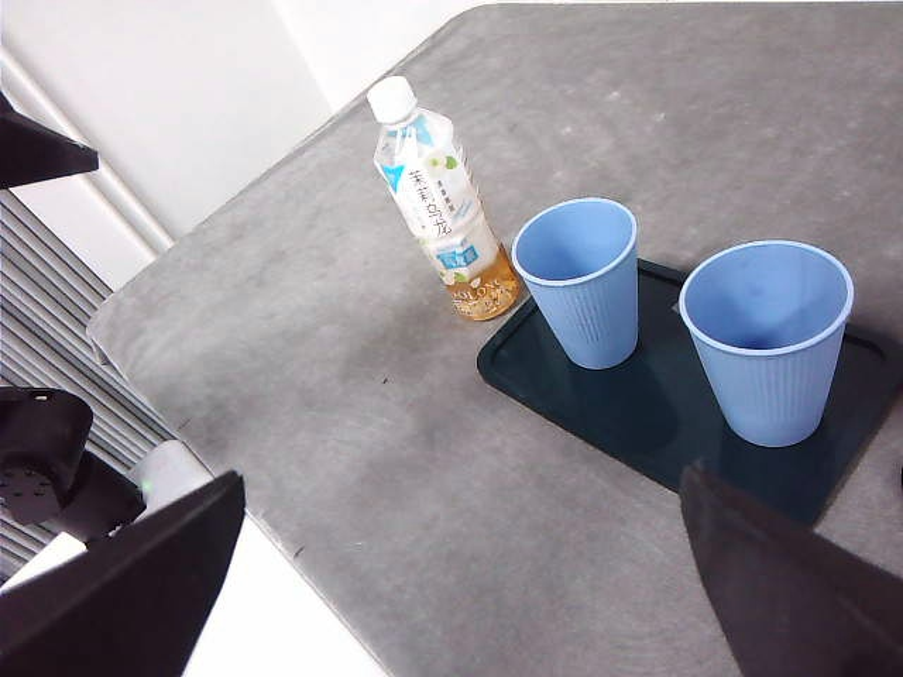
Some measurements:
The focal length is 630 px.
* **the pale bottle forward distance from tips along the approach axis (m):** 0.355
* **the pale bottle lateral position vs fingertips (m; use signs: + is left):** +0.017
